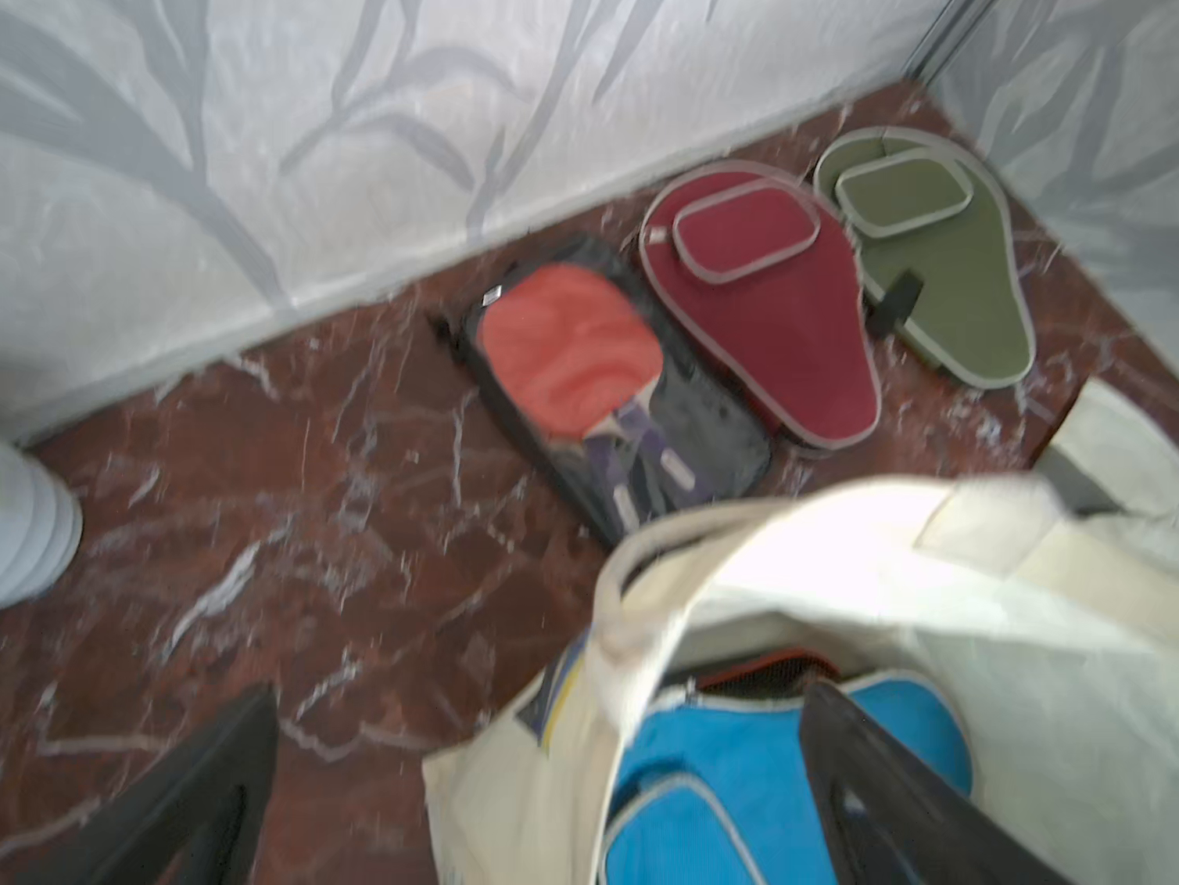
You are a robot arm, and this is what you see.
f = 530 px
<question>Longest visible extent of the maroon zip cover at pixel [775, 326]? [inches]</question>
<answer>I'd guess 10.9in.</answer>
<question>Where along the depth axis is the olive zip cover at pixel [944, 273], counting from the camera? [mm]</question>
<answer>The camera is 525mm from the olive zip cover at pixel [944, 273].</answer>
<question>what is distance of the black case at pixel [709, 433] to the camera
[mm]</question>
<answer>Depth: 449mm.</answer>
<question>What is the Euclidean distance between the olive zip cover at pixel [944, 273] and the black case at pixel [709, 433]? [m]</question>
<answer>roughly 0.309m</answer>
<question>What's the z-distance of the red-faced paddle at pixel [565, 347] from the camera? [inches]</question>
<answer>I'd estimate 18.6in.</answer>
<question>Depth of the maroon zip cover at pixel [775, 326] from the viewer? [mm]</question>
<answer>475mm.</answer>
